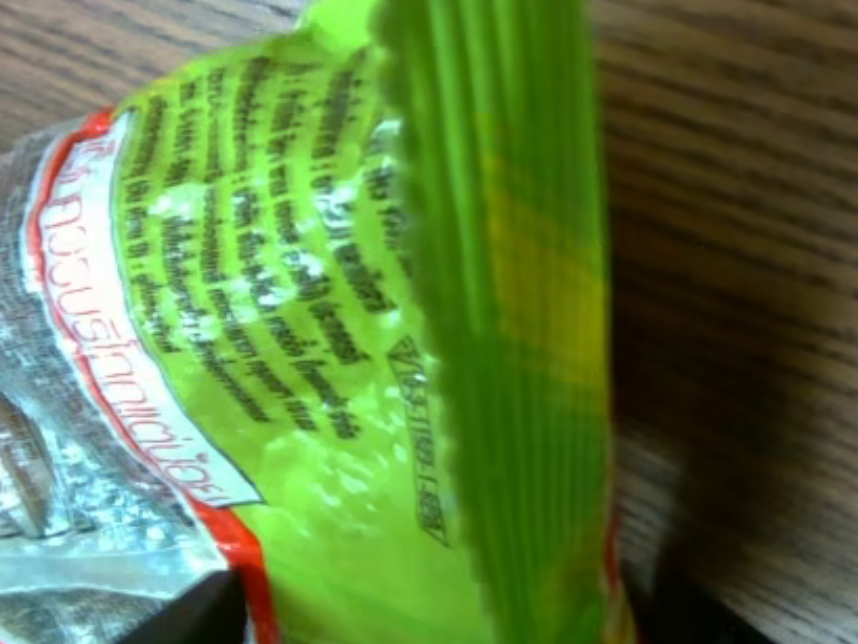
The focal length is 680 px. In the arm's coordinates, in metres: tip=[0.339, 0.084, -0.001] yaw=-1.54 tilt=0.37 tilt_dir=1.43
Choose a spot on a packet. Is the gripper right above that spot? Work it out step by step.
Packet: pixel (198, 347)
Where the gripper would land: (449, 604)
Error right in the picture: about -0.018 m
Error up in the picture: about 0.044 m
Picture right, in the arm's axes = (cos(yaw), sin(yaw)) = (cos(-1.54), sin(-1.54)) = (0.031, -1.000)
Picture up, in the arm's axes = (-sin(yaw), cos(yaw)) = (1.000, 0.031)
Move = error right * picture right + error up * picture up = -0.018 * (0.031, -1.000) + 0.044 * (1.000, 0.031) = (0.043, 0.019) m
New position = tip + move = (0.339, 0.084) + (0.043, 0.019) = (0.382, 0.103) m
Length of the move = sqrt(0.043^2 + 0.019^2) = 0.047 m
Lined up (within 0.02 m)? 0.047 >= 0.02, so no
